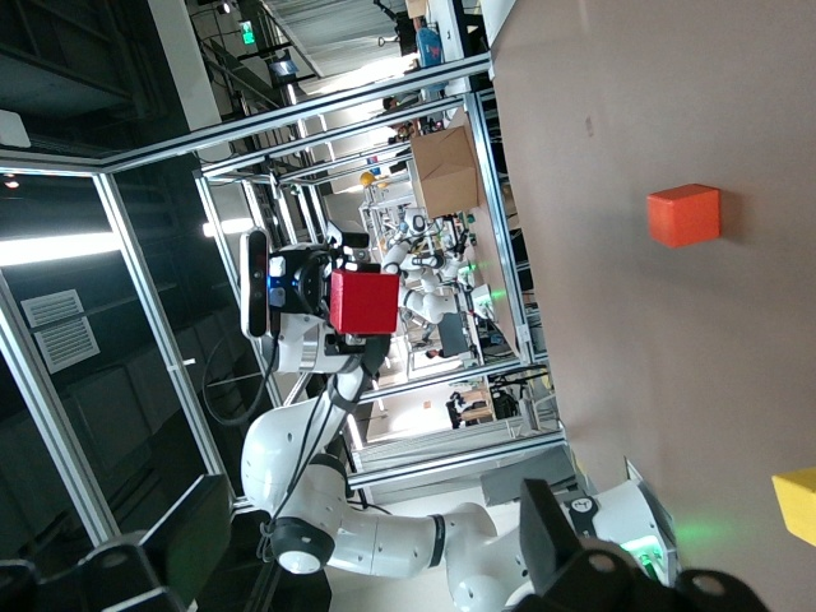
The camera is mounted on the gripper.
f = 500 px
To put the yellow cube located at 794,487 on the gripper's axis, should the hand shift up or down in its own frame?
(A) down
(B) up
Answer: A
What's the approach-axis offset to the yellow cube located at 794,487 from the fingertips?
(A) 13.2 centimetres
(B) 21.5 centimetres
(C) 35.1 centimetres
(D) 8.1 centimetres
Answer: B
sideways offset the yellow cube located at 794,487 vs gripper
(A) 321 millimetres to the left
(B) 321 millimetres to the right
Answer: B
